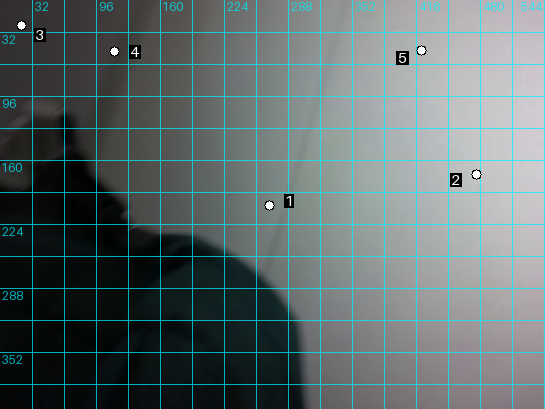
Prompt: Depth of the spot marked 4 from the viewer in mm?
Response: 1383

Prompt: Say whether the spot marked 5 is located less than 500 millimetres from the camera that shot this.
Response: Nope.

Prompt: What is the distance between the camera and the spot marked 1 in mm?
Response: 727

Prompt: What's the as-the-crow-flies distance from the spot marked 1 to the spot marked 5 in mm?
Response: 283

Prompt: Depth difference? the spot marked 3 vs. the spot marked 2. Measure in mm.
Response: 789

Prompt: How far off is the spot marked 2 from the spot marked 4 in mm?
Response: 1141

